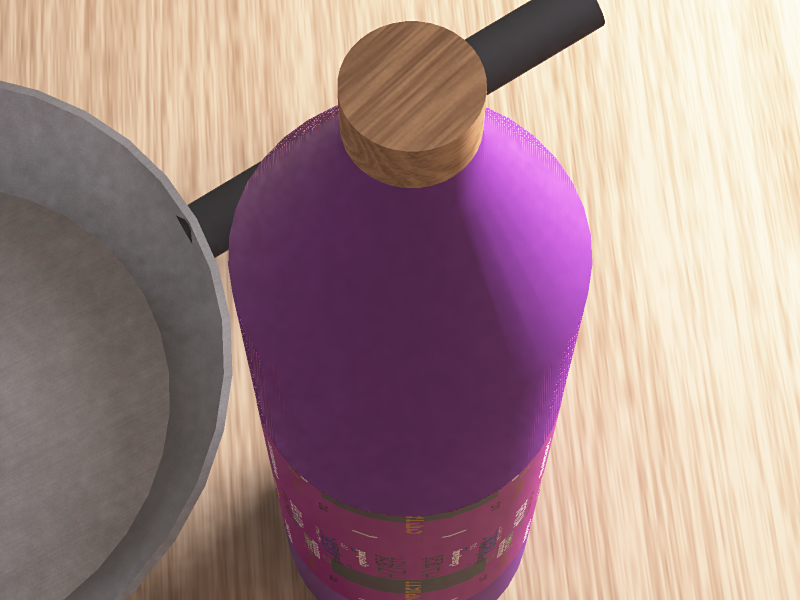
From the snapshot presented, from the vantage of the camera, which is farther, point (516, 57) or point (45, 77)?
point (45, 77)

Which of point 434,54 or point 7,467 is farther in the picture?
point 7,467

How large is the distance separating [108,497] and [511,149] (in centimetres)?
29.8

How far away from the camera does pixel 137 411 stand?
2.118 ft

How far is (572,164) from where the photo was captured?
69.1 cm

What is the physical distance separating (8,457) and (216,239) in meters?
0.111

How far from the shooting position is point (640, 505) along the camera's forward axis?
0.635m

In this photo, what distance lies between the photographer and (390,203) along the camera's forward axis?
0.363m

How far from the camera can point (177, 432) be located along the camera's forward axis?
63.2 cm

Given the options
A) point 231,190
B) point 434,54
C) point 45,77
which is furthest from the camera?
point 45,77

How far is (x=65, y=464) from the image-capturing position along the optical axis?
2.092ft

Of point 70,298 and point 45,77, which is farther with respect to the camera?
point 45,77

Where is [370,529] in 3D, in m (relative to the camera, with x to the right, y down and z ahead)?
(-0.008, 0.065, 0.490)

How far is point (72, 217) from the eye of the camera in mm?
676

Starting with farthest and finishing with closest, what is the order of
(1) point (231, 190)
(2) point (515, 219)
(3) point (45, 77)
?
(3) point (45, 77)
(1) point (231, 190)
(2) point (515, 219)

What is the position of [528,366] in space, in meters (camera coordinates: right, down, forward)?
(0.030, 0.015, 0.404)

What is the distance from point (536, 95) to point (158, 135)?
0.153 m

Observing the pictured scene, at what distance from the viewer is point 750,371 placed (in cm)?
65.6

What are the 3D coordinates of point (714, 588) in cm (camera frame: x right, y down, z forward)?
(11.3, 10.3, 62.3)

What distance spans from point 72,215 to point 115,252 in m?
0.023

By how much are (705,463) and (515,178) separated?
28.6 cm

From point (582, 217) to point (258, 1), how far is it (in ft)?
1.097

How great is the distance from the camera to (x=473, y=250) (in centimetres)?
37.6
